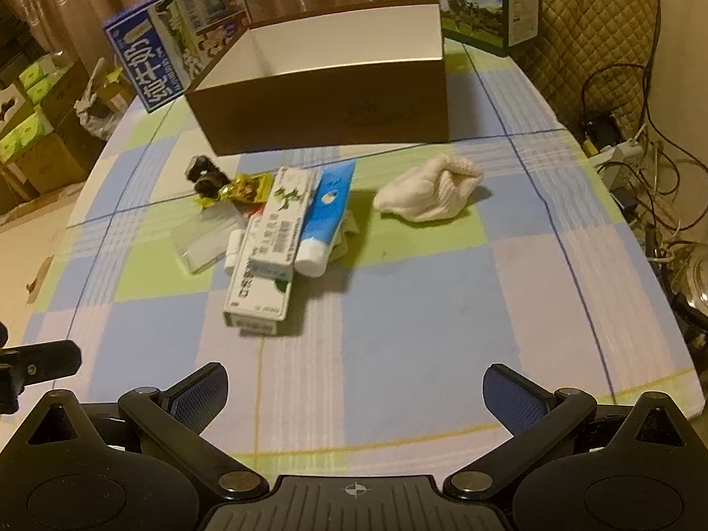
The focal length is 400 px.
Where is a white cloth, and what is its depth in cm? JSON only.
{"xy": [431, 191], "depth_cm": 37.4}
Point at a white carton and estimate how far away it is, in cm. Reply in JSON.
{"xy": [272, 256], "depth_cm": 33.9}
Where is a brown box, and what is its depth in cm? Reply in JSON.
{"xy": [354, 74], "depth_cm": 41.1}
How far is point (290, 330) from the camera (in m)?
0.364
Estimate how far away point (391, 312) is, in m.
0.356
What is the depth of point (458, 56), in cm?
60.1
